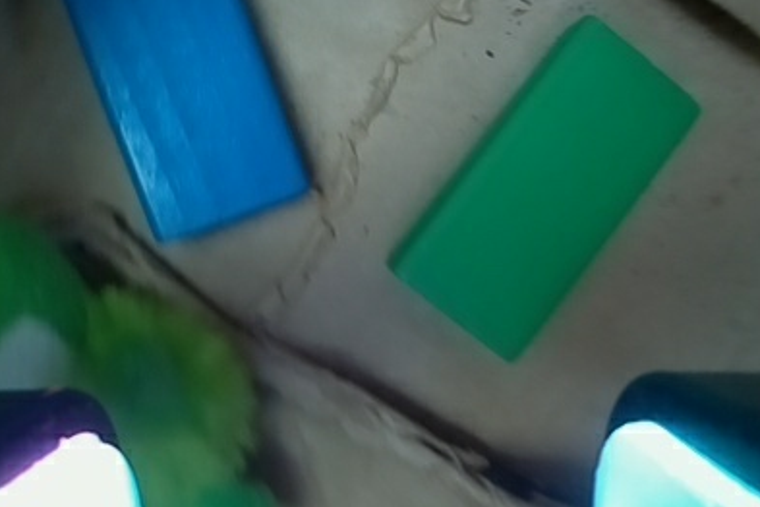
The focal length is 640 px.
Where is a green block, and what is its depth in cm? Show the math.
Pixel: (505, 240)
Edges: (449, 314), (645, 60)
Span in pixels = √((645 - 449)² + (314 - 60)²) = 321 px
Actual span ≈ 6.0 cm
Distance from the camera = focal length · actual span / span in pixels = 640 · 6.0 / 321 = 12.0 cm
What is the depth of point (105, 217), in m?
0.129
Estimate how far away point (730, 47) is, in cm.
13.2
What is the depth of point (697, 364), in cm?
13.6
